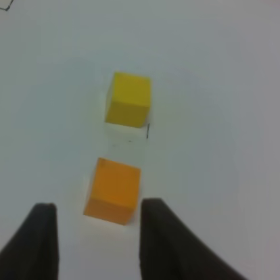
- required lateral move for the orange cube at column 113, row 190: Right
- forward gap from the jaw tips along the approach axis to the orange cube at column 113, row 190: 203 millimetres
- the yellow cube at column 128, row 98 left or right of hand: Right
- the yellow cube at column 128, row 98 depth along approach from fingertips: 292 millimetres
